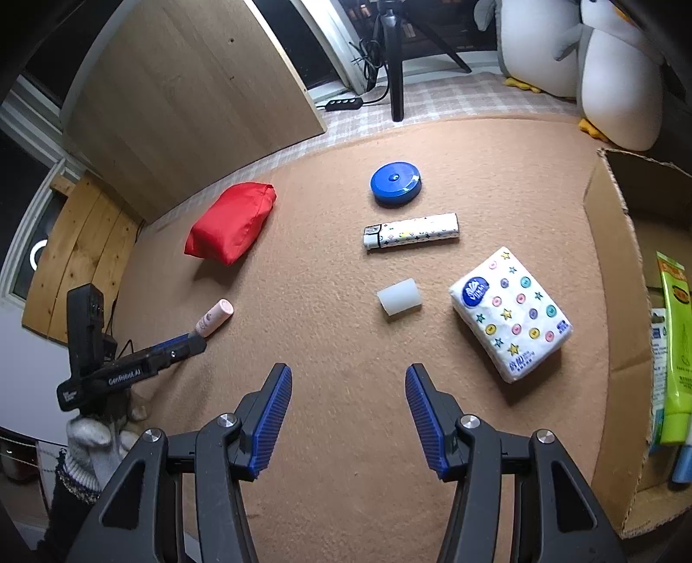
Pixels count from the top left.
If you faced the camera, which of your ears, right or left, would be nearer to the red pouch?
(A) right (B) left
A
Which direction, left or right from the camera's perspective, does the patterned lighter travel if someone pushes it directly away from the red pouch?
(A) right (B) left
A
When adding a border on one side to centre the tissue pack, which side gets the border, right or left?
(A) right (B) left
A
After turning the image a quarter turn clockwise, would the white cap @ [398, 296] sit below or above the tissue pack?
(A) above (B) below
A
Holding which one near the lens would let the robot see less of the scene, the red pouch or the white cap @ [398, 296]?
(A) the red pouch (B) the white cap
A
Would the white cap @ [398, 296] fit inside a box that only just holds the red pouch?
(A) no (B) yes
B
